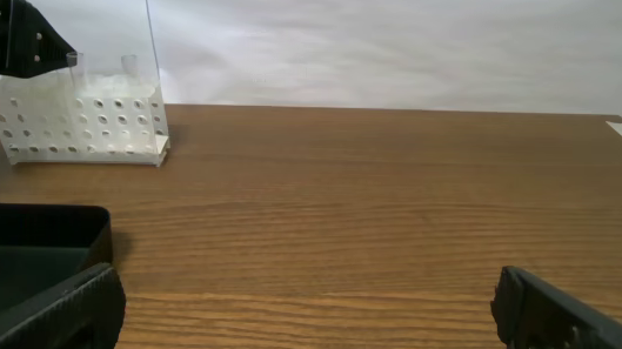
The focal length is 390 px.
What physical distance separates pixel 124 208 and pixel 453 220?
1.113ft

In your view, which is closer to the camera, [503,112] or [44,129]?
[44,129]

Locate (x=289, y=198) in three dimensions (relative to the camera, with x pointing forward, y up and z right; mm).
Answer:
(419, -26, -23)

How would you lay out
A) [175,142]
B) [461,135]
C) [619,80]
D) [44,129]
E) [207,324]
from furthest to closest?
[619,80] > [461,135] > [175,142] > [44,129] > [207,324]

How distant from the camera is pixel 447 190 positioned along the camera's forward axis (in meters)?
0.447

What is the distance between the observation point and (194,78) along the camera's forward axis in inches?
23.59

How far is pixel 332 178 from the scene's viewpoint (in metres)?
0.457

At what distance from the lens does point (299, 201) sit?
16.38 inches

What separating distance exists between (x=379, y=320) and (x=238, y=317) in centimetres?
10.6

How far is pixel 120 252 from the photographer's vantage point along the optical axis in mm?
338

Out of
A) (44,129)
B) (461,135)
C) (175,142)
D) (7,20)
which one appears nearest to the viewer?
(7,20)

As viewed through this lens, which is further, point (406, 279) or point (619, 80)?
point (619, 80)

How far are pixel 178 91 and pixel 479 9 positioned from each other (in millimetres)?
475

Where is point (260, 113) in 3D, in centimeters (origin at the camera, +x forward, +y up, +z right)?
(60.3, 9.6, -8.0)

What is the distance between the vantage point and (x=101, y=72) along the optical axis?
1.924 feet

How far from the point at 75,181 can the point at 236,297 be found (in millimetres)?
258

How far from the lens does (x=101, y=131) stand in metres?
0.440

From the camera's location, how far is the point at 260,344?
26.9cm

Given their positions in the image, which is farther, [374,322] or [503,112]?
[503,112]

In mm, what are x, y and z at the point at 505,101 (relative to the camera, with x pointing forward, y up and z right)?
(646, 123, 328)

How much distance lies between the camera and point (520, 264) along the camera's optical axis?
1.143 ft

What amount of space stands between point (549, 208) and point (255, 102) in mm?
437

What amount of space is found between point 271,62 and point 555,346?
1.870ft
